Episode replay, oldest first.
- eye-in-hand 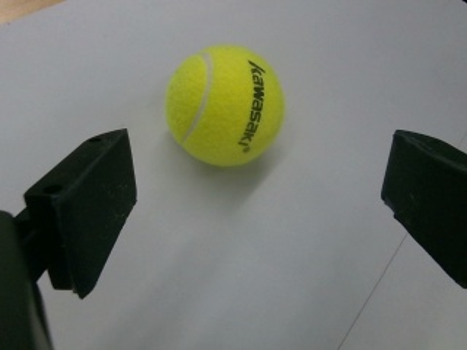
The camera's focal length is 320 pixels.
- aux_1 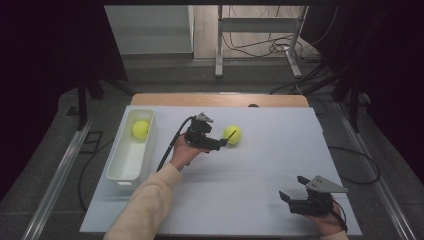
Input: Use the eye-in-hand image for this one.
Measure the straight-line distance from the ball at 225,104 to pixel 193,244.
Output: 7.7 cm.
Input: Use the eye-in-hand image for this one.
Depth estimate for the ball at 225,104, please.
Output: 14.9 cm.
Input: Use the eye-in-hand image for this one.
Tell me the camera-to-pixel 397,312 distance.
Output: 17.3 cm.
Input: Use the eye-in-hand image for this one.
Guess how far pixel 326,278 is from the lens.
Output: 17.5 cm.
